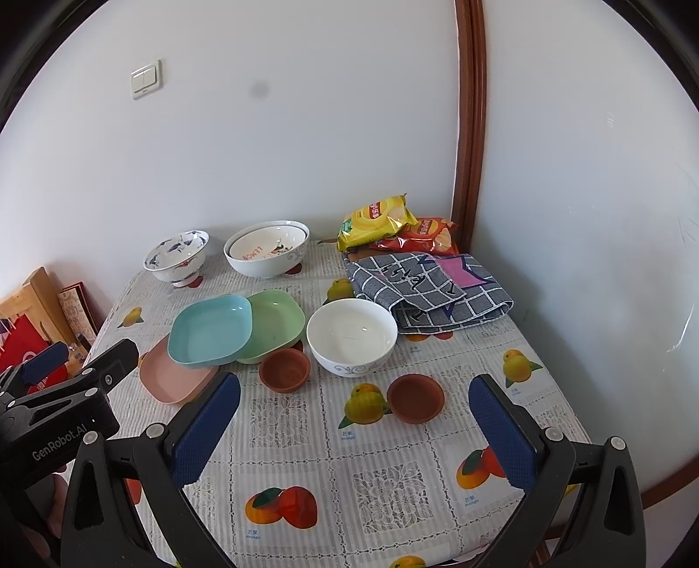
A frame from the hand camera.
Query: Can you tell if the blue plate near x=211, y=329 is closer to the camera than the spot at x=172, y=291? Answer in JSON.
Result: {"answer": true}
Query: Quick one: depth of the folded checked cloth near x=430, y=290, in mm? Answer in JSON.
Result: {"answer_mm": 473}
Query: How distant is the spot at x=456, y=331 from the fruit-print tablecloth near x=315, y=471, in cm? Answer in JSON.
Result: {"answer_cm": 30.9}
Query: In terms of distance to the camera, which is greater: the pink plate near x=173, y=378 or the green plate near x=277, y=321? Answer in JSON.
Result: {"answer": "green plate"}
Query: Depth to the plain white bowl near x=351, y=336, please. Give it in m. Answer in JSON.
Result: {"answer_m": 0.397}
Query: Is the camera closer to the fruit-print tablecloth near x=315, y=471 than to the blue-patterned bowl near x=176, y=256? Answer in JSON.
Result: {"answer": true}
